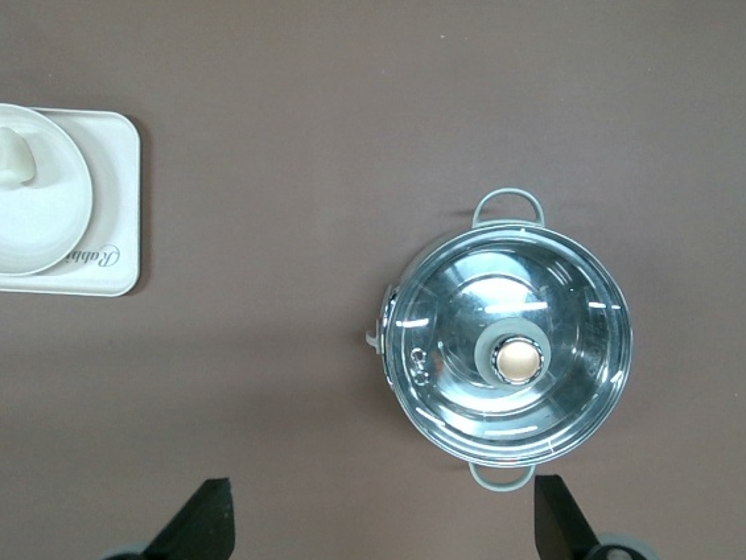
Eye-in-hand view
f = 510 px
(1) Would the pot at pixel (501, 340) get closer to the centre if the camera's view shifted left?
Solution: no
(2) To hold on to the plate at pixel (40, 217) with a single half-width crop, which side should I cut away, left or right?
Solution: right
